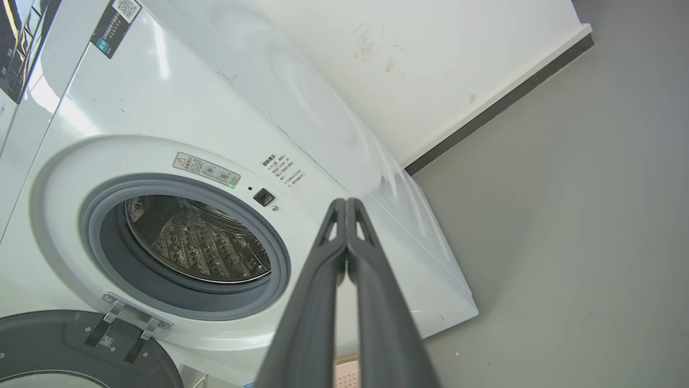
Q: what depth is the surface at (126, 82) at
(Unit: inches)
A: 10.8 in
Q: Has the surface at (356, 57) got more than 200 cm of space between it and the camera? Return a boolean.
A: false
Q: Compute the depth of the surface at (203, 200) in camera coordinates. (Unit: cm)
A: 37.9 cm
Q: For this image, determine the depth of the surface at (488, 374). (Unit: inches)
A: 18.5 in
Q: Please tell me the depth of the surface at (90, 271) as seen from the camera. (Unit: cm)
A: 46.8 cm
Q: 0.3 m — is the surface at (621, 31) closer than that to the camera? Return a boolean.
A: false
